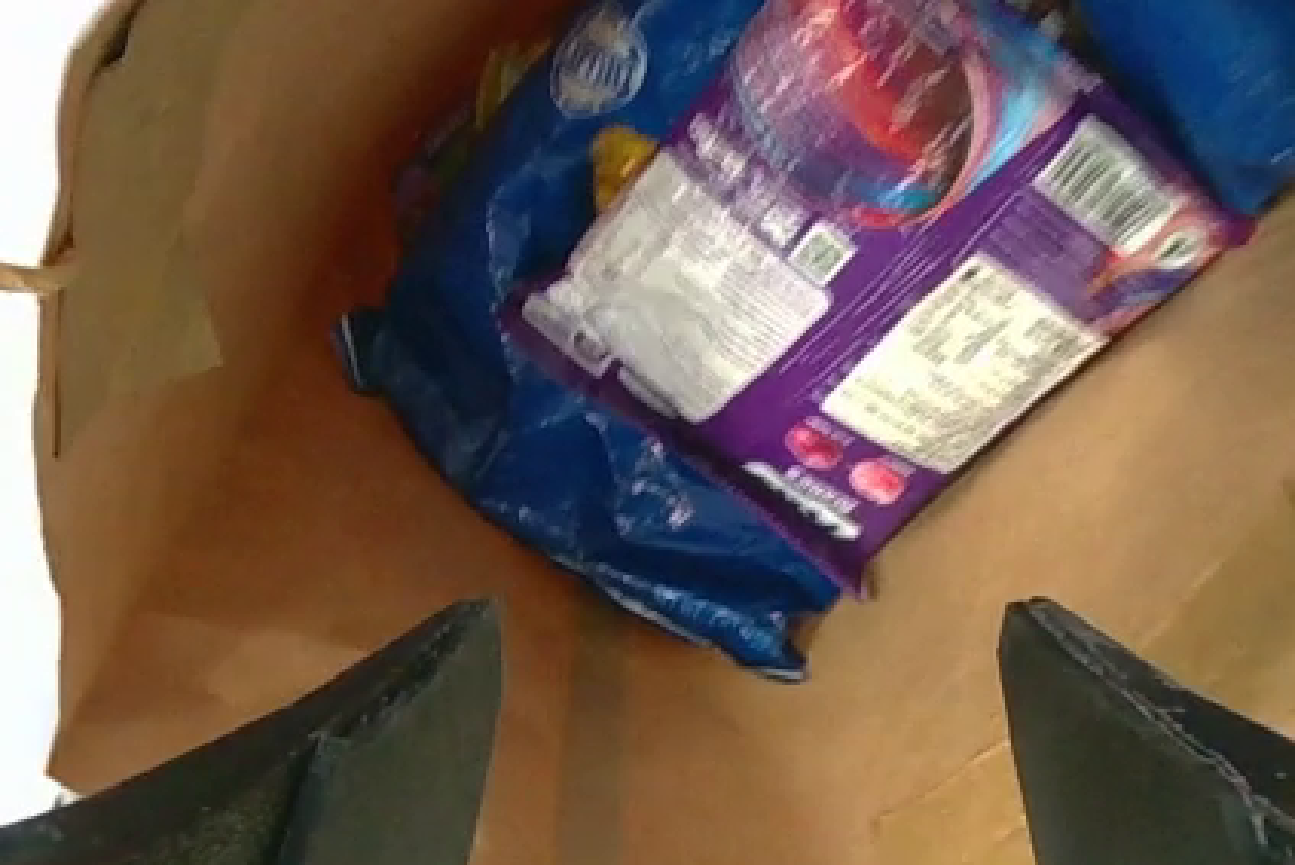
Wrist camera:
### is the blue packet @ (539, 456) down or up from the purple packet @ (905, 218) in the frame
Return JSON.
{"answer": "down"}

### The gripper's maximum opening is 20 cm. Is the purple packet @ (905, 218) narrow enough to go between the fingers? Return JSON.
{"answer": true}

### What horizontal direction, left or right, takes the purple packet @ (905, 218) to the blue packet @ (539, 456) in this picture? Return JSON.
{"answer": "left"}

